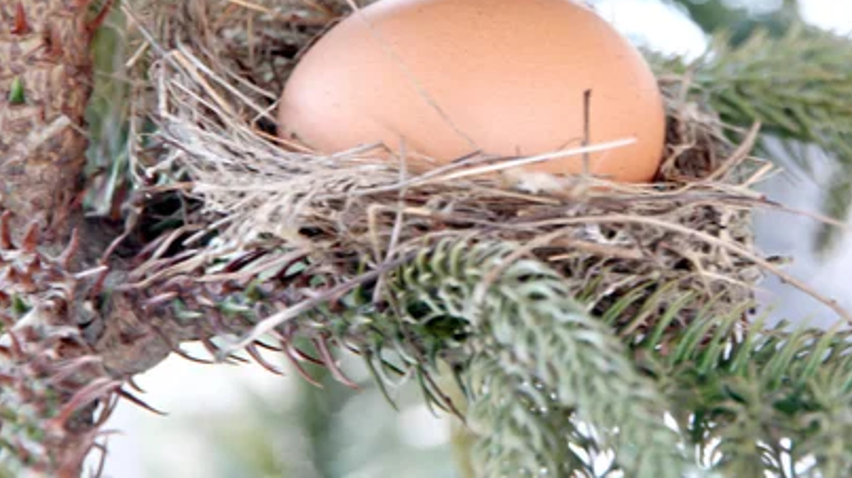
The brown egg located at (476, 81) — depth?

That's 9.6in.

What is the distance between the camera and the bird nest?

Somewhere near 8.7in.

